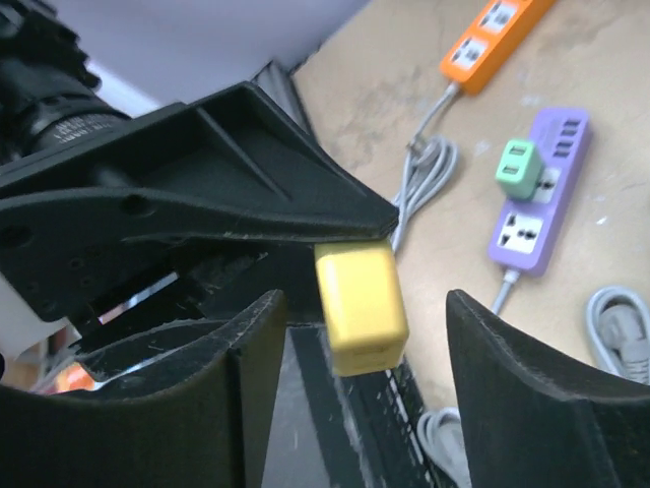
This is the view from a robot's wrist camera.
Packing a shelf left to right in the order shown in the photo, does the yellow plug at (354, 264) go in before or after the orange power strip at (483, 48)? before
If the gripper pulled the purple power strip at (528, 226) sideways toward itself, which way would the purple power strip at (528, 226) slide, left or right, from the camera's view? left
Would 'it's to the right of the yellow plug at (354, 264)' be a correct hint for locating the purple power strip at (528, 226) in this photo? yes
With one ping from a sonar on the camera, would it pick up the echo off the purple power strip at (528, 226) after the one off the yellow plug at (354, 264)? yes
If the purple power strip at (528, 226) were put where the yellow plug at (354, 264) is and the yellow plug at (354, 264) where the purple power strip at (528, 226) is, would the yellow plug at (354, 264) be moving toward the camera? no
